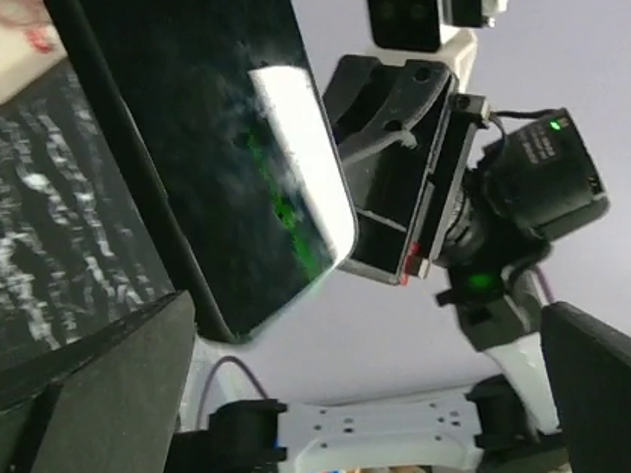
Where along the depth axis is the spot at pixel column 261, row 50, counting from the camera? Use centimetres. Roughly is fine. About 18 cm
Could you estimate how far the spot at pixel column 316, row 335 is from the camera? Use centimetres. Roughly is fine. About 92 cm
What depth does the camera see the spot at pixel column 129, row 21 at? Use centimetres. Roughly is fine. About 15 cm
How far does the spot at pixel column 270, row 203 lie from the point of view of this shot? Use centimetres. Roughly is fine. About 19 cm
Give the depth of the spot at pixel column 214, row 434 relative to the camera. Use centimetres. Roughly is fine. About 58 cm
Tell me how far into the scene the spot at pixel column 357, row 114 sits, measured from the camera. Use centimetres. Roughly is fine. About 27 cm
